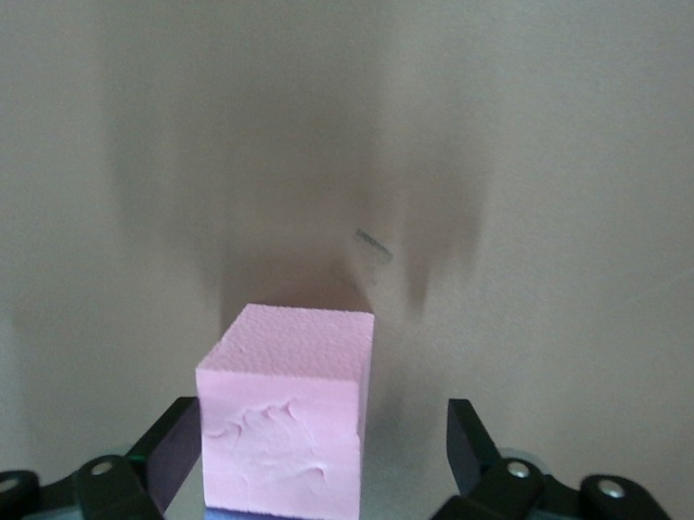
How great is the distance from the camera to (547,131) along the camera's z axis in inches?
6.57

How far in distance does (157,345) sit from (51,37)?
142 millimetres

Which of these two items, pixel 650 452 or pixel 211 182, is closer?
pixel 211 182

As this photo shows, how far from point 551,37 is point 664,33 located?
0.131 feet

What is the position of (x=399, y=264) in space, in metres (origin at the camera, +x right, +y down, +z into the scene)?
(0.022, 0.000, 0.188)

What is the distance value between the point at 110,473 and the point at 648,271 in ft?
0.685

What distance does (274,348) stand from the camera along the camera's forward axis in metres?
0.159

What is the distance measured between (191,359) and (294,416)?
90 millimetres

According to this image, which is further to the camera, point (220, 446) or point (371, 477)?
point (371, 477)

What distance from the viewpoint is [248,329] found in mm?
172

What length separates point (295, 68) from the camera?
6.61 inches

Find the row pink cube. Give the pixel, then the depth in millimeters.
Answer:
(288, 423), 145 millimeters

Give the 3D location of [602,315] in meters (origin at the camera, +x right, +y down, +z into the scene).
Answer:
(0.113, 0.023, 0.187)

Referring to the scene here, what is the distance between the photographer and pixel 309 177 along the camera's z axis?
180mm

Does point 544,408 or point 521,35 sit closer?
point 521,35

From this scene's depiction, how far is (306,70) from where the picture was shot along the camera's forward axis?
0.168 meters

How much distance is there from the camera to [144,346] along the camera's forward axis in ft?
0.689

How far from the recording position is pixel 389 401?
208mm
